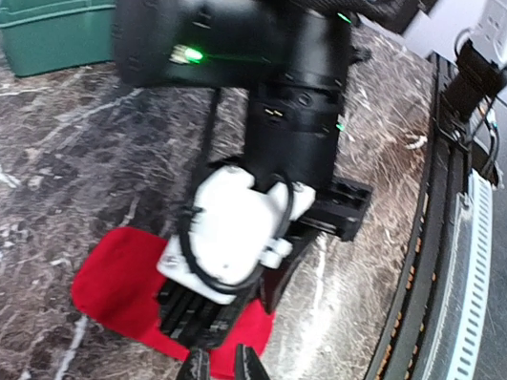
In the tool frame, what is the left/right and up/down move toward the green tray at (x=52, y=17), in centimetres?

left 17.4 centimeters, up 13.1 centimeters

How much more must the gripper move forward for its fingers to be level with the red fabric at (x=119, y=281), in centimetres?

around 12.0 centimeters

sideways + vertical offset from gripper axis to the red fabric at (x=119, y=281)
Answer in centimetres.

left 7.3 centimeters, down 7.3 centimeters

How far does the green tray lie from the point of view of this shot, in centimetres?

around 28.6 centimeters

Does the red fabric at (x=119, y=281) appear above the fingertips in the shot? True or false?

true

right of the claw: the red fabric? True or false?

false

